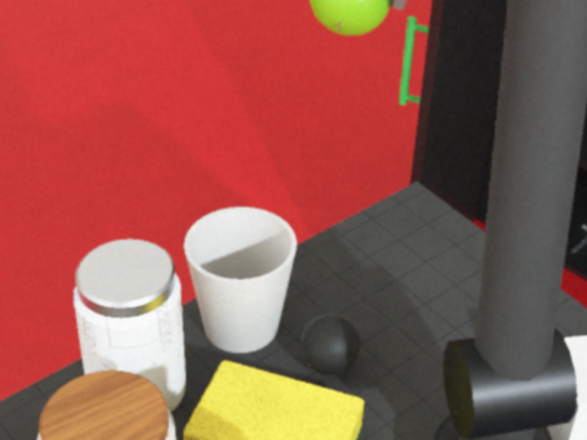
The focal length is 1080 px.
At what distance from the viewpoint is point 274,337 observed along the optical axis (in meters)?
0.879

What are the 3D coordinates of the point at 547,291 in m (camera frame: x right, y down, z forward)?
(0.153, 0.043, 0.643)

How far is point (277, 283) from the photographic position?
0.817 metres

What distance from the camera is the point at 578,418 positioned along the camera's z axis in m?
0.751

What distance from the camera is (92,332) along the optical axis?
74.8cm

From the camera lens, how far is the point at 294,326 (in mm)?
887

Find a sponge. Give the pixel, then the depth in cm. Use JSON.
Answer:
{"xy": [266, 424], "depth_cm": 76.9}

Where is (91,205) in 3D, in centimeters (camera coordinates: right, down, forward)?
(-35.7, -2.7, 197.6)

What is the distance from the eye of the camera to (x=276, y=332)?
34.74 inches

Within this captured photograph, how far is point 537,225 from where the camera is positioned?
61.4 centimetres

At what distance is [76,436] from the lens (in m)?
0.675
